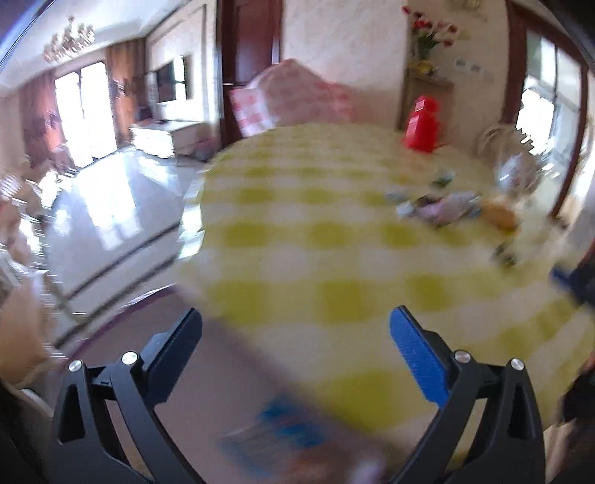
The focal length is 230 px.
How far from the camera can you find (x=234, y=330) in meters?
0.214

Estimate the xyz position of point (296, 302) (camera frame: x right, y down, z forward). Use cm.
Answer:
(0.0, 6.1, 23.9)

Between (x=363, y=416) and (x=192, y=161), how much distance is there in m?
3.201

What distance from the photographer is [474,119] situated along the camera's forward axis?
107.2 cm

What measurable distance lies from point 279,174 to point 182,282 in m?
0.318

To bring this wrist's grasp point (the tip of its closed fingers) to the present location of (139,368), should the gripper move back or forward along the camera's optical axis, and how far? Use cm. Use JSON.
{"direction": "back", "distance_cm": 7.2}

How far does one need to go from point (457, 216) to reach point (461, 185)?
0.268 meters

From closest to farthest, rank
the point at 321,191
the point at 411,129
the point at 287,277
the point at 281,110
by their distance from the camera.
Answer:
the point at 287,277 → the point at 321,191 → the point at 411,129 → the point at 281,110

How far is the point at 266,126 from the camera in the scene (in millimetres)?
1165

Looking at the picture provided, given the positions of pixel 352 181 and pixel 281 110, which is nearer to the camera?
pixel 352 181

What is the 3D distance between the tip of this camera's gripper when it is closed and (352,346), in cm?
10.9

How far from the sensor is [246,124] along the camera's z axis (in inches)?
46.12

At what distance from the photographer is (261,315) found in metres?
0.225

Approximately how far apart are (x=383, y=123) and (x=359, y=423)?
1.596 m

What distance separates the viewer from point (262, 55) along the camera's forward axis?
1595 millimetres

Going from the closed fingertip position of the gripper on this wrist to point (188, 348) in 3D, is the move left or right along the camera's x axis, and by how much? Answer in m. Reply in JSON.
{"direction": "left", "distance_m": 0.049}

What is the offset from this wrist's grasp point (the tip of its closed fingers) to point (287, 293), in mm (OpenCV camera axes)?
(-10, 18, 117)

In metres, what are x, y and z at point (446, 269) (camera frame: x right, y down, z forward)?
(0.219, 0.035, 0.282)

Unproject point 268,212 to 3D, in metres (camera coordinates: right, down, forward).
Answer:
(-0.045, -0.052, 0.365)

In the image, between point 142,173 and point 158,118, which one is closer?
point 142,173

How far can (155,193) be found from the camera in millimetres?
2059

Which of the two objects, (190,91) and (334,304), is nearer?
(334,304)

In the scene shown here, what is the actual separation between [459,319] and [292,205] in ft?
1.013

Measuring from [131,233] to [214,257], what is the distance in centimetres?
179.9

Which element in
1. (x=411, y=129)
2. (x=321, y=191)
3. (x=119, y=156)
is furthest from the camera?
(x=119, y=156)

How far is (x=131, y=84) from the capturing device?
2.798 meters

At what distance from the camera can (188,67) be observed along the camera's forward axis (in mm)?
2137
